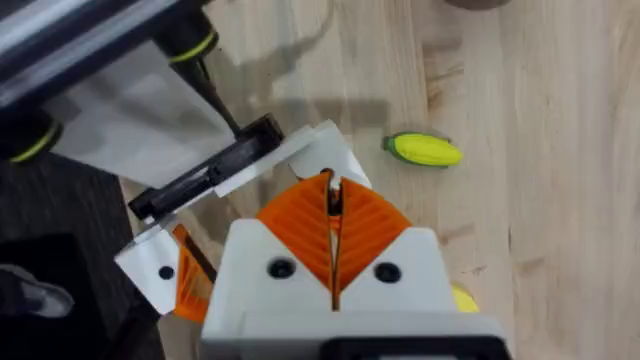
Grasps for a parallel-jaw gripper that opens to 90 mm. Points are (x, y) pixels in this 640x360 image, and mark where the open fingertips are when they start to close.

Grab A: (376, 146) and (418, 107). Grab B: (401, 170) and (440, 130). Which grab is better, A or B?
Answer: B

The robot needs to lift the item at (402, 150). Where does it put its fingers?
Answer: [[416, 172], [425, 125]]

